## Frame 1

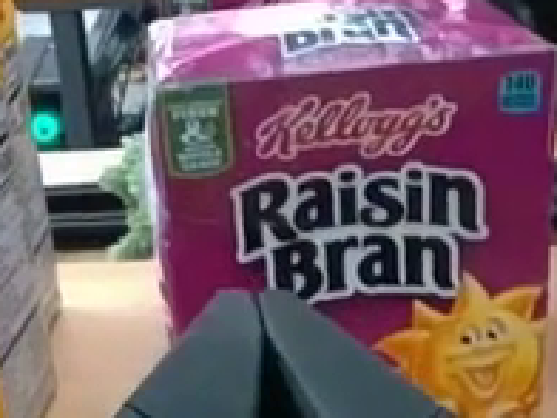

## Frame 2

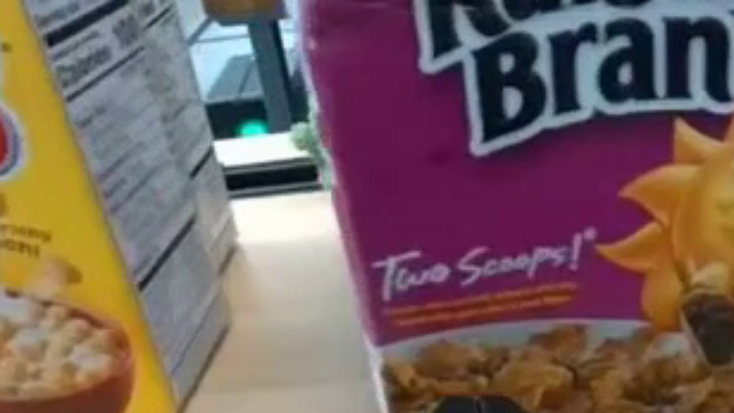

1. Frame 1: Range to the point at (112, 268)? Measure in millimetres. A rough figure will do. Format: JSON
{"estimate_mm": 349}
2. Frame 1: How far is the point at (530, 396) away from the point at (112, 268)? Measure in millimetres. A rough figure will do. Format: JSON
{"estimate_mm": 194}
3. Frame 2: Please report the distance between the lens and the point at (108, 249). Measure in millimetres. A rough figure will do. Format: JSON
{"estimate_mm": 156}
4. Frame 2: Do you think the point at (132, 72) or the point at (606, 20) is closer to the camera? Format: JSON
{"estimate": "point at (606, 20)"}
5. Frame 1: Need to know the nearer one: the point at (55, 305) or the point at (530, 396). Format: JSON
{"estimate": "point at (530, 396)"}
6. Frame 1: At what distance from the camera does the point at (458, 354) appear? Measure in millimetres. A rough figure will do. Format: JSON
{"estimate_mm": 187}
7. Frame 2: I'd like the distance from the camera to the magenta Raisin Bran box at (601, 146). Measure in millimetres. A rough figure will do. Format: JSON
{"estimate_mm": 105}
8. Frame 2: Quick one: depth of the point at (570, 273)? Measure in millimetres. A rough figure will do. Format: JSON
{"estimate_mm": 113}
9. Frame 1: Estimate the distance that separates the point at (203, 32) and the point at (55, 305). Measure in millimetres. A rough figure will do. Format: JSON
{"estimate_mm": 168}
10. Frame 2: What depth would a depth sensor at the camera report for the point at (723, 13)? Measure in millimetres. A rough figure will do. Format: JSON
{"estimate_mm": 97}
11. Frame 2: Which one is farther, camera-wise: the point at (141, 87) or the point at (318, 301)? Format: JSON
{"estimate": "point at (318, 301)"}
